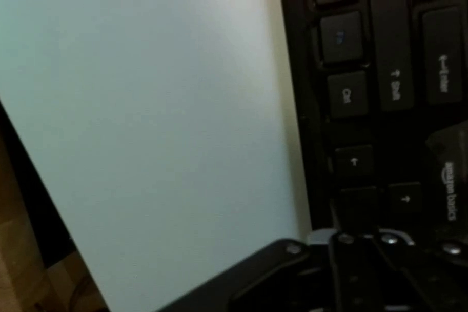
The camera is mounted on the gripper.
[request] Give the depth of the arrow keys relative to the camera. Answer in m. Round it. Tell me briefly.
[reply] Roughly 0.17 m.
